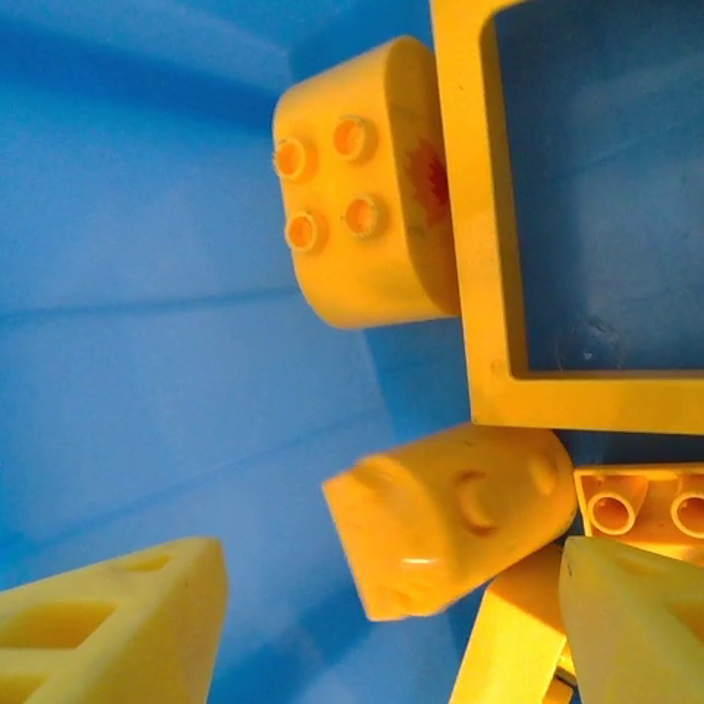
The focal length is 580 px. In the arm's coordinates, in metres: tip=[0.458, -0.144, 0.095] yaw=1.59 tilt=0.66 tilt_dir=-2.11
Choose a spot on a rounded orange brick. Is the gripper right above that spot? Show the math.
Rounded orange brick: pixel (443, 514)
Where the gripper would land: (447, 527)
Offset right in the picture ≈ -0.001 m
Offset up in the picture ≈ 0.002 m
Picture right, in the arm's axes = (cos(yaw), sin(yaw)) = (cos(1.59), sin(1.59)) = (-0.019, 1.000)
Picture up, in the arm's axes = (-sin(yaw), cos(yaw)) = (-1.000, -0.019)
Move = offset right · picture right + offset up · picture up = -0.001 · (-0.019, 1.000) + 0.002 · (-1.000, -0.019) = (-0.002, -0.001) m
Target = tip + move = (0.458, -0.144) + (-0.002, -0.001) = (0.456, -0.145) m
Distance to move = √((-0.002)² + (-0.001)²) = 0.002 m
Lined up (within 0.02 m)? 0.002 < 0.02, so yes
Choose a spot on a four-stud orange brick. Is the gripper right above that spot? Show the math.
Four-stud orange brick: pixel (355, 191)
Where the gripper would land: (447, 527)
Offset right in the picture ≈ -0.026 m
Offset up in the picture ≈ 0.066 m
Picture right, in the arm's axes = (cos(yaw), sin(yaw)) = (cos(1.59), sin(1.59)) = (-0.019, 1.000)
Picture up, in the arm's axes = (-sin(yaw), cos(yaw)) = (-1.000, -0.019)
Move = offset right · picture right + offset up · picture up = -0.026 · (-0.019, 1.000) + 0.066 · (-1.000, -0.019) = (-0.066, -0.027) m
Target = tip + move = (0.458, -0.144) + (-0.066, -0.027) = (0.392, -0.171) m
Distance to move = √((-0.066)² + (-0.027)²) = 0.071 m
Lined up (within 0.02 m)? 0.071 ≥ 0.02, so no
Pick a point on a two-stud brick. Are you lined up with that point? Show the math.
Two-stud brick: pixel (663, 514)
Where the gripper would land: (447, 527)
Offset right in the picture ≈ 0.033 m
Offset up in the picture ≈ -0.001 m
Picture right, in the arm's axes = (cos(yaw), sin(yaw)) = (cos(1.59), sin(1.59)) = (-0.019, 1.000)
Picture up, in the arm's axes = (-sin(yaw), cos(yaw)) = (-1.000, -0.019)
Move = offset right · picture right + offset up · picture up = 0.033 · (-0.019, 1.000) + (-0.001) · (-1.000, -0.019) = (0.000, 0.033) m
Target = tip + move = (0.458, -0.144) + (0.000, 0.033) = (0.458, -0.111) m
Distance to move = √(0.000² + 0.033²) = 0.033 m
Lined up (within 0.02 m)? 0.033 ≥ 0.02, so no
